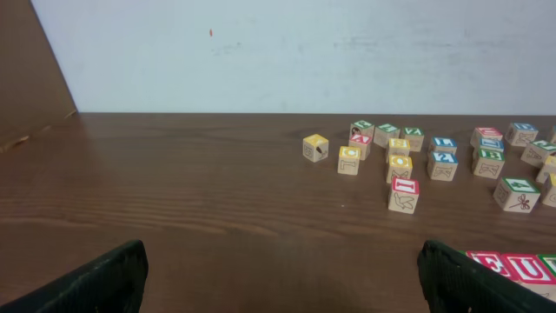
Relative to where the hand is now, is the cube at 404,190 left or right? Right for the cube at 404,190.
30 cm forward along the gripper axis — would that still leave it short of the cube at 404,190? No
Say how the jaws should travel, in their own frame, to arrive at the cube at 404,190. Move 14.8 cm to the right, 11.2 cm down and 21.2 cm forward.
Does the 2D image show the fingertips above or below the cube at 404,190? In the 2D image, the fingertips are below the cube at 404,190.
